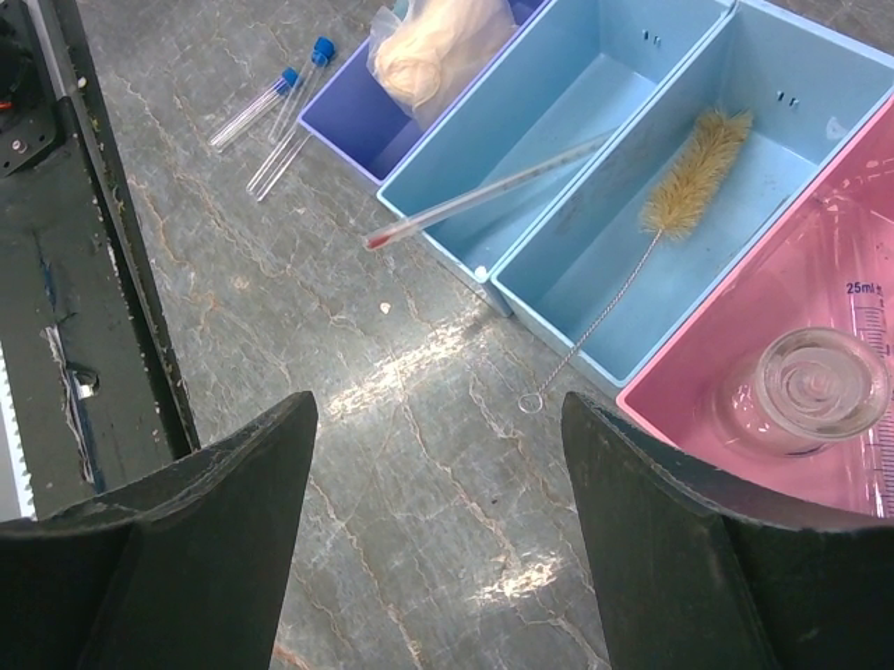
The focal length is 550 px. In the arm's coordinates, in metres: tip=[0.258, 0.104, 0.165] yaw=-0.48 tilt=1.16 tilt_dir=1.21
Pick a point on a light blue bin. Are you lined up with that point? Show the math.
Light blue bin: pixel (812, 83)
Spot straight below the gripper: (517, 452)
Offset right in the picture ~ 0.147 m
Offset up in the picture ~ 0.152 m
Picture right, in the arm's axes = (cos(yaw), sin(yaw)) = (cos(-0.48), sin(-0.48)) = (0.887, -0.462)
Picture up, in the arm's axes = (-sin(yaw), cos(yaw)) = (0.462, 0.887)
Move = offset right * picture right + offset up * picture up = 0.147 * (0.887, -0.462) + 0.152 * (0.462, 0.887) = (0.201, 0.067) m
Goal = tip + move = (0.258, 0.104) + (0.201, 0.067) = (0.459, 0.171) m
Length of the move = sqrt(0.201**2 + 0.067**2) = 0.212 m
Lined up (within 0.02 m)? 0.212 >= 0.02, so no
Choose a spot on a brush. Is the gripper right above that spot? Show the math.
Brush: pixel (675, 208)
Spot straight below the gripper: (517, 452)
Offset right in the picture ~ 0.085 m
Offset up in the picture ~ 0.103 m
Picture right, in the arm's axes = (cos(yaw), sin(yaw)) = (cos(-0.48), sin(-0.48)) = (0.887, -0.462)
Picture up, in the arm's axes = (-sin(yaw), cos(yaw)) = (0.462, 0.887)
Move = offset right * picture right + offset up * picture up = 0.085 * (0.887, -0.462) + 0.103 * (0.462, 0.887) = (0.123, 0.052) m
Goal = tip + move = (0.258, 0.104) + (0.123, 0.052) = (0.381, 0.156) m
Length of the move = sqrt(0.123**2 + 0.052**2) = 0.134 m
Lined up (within 0.02 m)? 0.134 >= 0.02, so no
